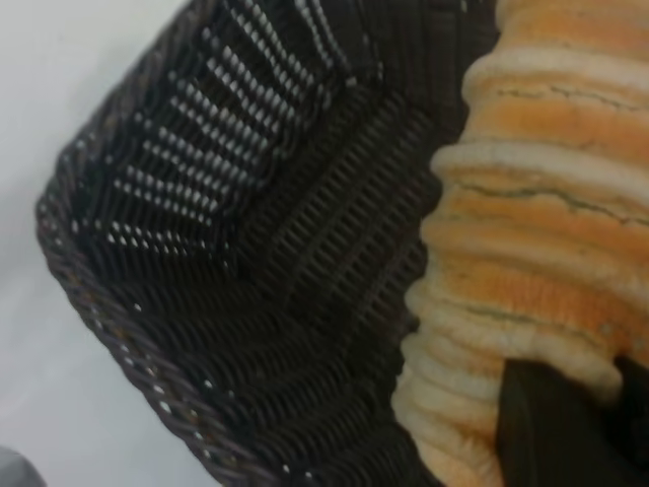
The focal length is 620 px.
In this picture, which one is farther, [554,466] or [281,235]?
[281,235]

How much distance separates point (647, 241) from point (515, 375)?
1.27 inches

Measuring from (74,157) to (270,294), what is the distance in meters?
0.117

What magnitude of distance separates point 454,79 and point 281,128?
0.096 m

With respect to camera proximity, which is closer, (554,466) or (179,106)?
(554,466)

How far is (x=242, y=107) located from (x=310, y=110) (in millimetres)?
44

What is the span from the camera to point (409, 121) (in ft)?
1.057

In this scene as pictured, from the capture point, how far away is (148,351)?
0.234 m

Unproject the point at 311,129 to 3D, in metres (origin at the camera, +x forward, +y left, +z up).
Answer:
(0.344, 0.004, 0.067)

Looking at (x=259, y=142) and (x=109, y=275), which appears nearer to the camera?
(x=109, y=275)

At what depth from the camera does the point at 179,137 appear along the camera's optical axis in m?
0.297

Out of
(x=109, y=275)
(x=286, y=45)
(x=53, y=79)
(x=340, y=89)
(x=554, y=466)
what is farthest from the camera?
(x=53, y=79)

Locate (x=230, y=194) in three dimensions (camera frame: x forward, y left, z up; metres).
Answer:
(0.337, 0.048, 0.030)

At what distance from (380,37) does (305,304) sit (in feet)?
0.462

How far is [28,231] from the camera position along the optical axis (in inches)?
15.72

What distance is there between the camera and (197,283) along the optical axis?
12.24 inches

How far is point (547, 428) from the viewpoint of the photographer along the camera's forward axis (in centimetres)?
9.6

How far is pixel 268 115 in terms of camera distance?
1.073 feet

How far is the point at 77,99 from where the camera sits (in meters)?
0.420

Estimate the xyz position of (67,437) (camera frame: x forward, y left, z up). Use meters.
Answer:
(0.344, 0.139, -0.104)

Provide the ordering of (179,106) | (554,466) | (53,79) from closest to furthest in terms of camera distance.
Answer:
(554,466)
(179,106)
(53,79)

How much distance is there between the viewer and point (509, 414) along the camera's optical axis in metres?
0.111

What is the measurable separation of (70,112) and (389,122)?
227 millimetres
